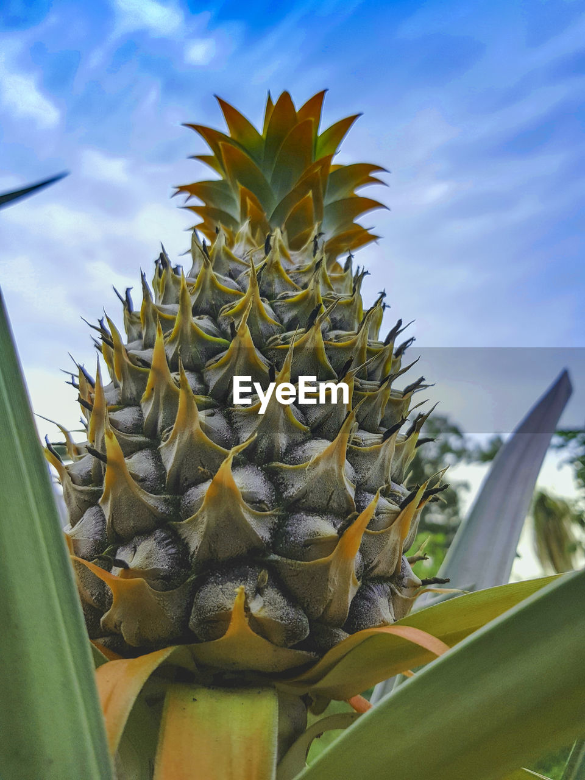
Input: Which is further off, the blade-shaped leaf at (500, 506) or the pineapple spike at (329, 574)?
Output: blade-shaped leaf
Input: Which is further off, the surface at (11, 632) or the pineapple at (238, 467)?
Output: pineapple at (238, 467)
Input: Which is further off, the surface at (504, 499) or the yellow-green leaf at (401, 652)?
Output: surface at (504, 499)
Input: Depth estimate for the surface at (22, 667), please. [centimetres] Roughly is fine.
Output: 15
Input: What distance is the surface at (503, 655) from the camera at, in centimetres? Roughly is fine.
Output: 16
